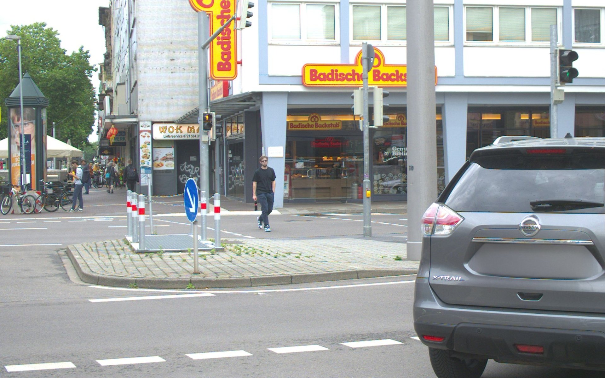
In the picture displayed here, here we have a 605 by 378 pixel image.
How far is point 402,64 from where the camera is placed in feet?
115

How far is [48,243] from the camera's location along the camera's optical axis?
22472mm

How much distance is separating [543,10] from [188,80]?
58.8ft

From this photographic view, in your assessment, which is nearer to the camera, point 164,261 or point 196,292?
point 196,292

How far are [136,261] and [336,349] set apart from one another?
327 inches

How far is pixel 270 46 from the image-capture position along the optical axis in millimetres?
34614

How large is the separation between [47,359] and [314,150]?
3740 cm

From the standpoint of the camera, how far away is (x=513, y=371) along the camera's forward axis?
252 inches

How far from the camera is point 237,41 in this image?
36.7 m

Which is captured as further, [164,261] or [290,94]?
[290,94]

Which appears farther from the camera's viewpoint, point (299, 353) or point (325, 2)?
point (325, 2)

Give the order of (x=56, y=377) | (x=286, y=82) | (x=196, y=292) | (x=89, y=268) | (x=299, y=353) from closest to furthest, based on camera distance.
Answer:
(x=56, y=377)
(x=299, y=353)
(x=196, y=292)
(x=89, y=268)
(x=286, y=82)

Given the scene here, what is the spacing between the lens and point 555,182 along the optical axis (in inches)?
241

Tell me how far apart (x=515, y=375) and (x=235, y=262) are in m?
10.2

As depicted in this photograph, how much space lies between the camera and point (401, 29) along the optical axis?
35622mm

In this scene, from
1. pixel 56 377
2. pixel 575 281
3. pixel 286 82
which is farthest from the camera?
pixel 286 82

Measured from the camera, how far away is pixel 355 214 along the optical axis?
3237 cm

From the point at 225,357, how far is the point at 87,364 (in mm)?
1088

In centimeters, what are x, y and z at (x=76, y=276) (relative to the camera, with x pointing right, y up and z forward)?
(-331, -133, 1594)

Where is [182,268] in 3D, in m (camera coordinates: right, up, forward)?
(-1.70, -1.19, 15.52)

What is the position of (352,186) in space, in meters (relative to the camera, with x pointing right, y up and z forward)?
(2.11, -0.03, 43.66)

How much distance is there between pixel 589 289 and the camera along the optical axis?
5.92 m

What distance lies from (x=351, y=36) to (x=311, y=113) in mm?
7463
